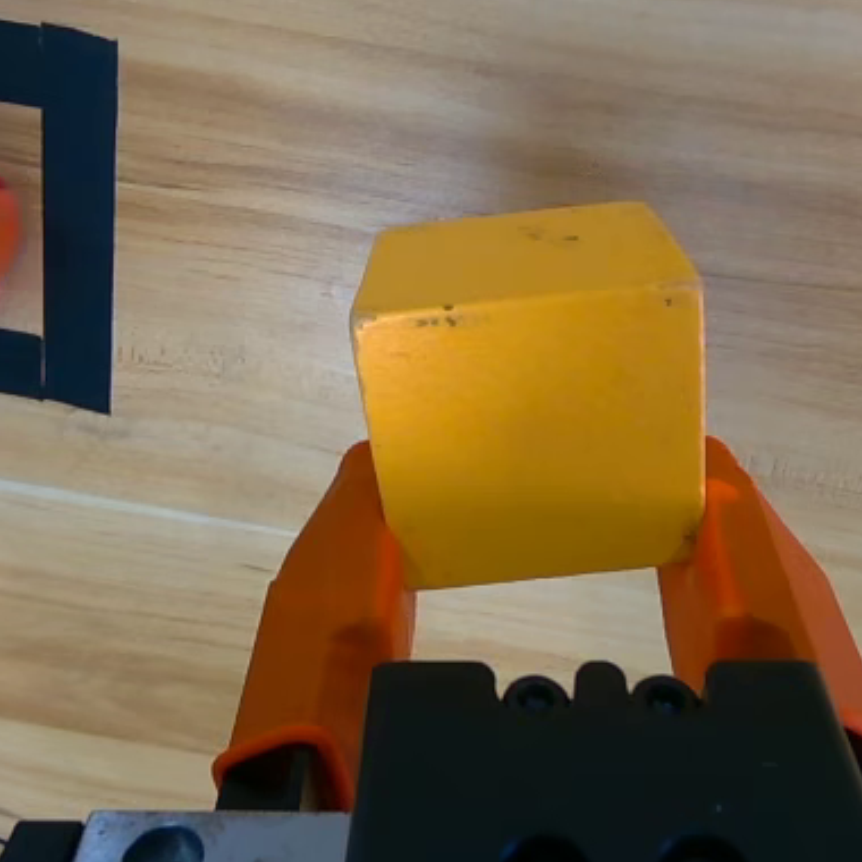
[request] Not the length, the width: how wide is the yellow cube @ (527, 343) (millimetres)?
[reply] 43
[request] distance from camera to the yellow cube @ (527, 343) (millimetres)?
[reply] 111
